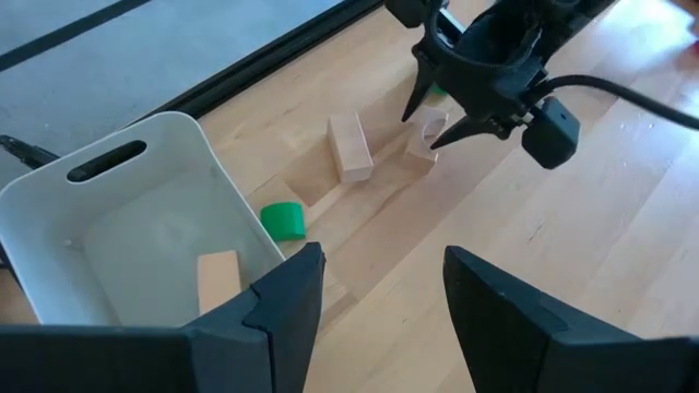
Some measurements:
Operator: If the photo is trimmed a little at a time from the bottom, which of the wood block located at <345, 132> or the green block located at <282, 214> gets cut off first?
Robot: the green block
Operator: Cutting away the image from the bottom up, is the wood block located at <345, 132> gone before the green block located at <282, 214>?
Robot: no
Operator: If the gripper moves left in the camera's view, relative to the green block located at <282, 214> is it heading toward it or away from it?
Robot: toward it
